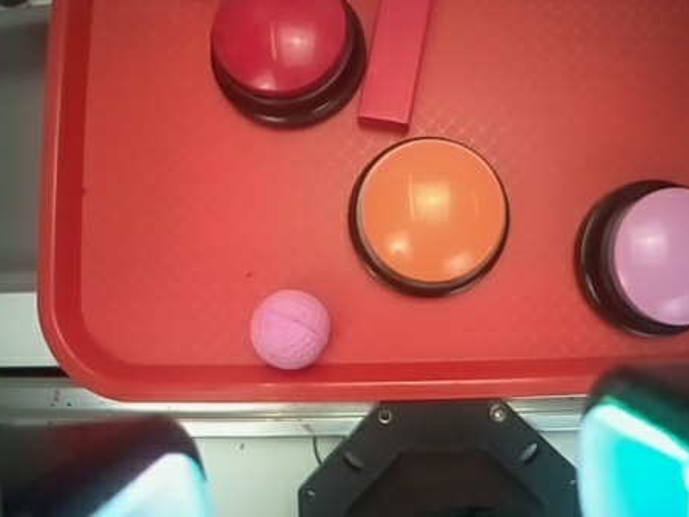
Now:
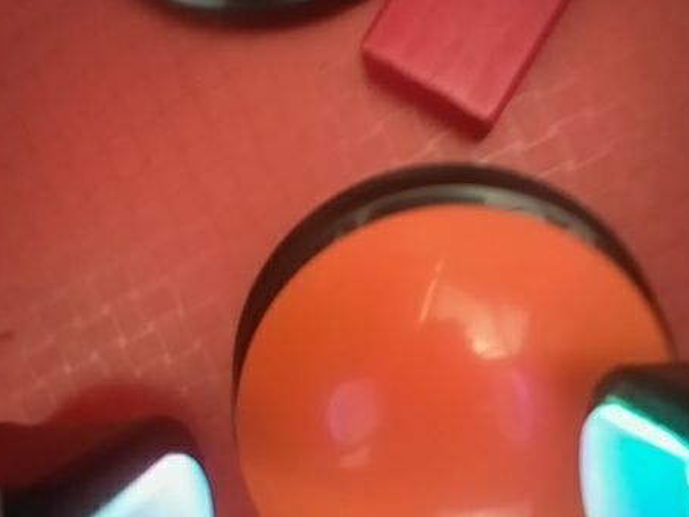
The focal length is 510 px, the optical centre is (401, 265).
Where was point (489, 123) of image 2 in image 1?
[408, 125]
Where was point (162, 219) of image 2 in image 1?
[302, 203]
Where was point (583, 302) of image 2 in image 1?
[453, 159]
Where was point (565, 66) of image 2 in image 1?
[427, 98]
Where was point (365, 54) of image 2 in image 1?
[359, 117]
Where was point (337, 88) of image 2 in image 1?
[350, 134]
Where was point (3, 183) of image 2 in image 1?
[231, 213]
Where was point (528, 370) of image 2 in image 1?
[445, 184]
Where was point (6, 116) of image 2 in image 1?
[223, 187]
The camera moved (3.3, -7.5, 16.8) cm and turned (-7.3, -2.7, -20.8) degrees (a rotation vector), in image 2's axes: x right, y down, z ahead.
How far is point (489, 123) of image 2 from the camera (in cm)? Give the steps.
In image 1: (408, 125)
Lens distortion: small
Corrected for the turn = (408, 125) rotated by (7.3, 2.7, 20.8) degrees = (496, 70)
Shift in y = 70 - 123 = -53 px
Pixels from centre = 70 - 265 = -195 px
Depth = (focal length * move down - pixels from centre * move ahead) / shift = (510 * (-7.5) - (-195) * 16.8) / (-53) = (-3825 - (-3276)) / (-53) = -549 / (-53) = 10.4 cm
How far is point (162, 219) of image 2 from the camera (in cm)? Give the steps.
In image 1: (302, 203)
Lens distortion: small
Corrected for the turn = (302, 203) rotated by (7.3, 2.7, 20.8) degrees = (365, 110)
Shift in x = 365 - 162 = 203 px
Pixels from centre = 365 - 401 = -36 px
Depth = (focal length * move right - pixels from centre * move ahead) / shift = (510 * 3.3 - (-36) * 16.8) / 203 = (1683 - (-604.8)) / 203 = 2287.8 / 203 = 11.3 cm
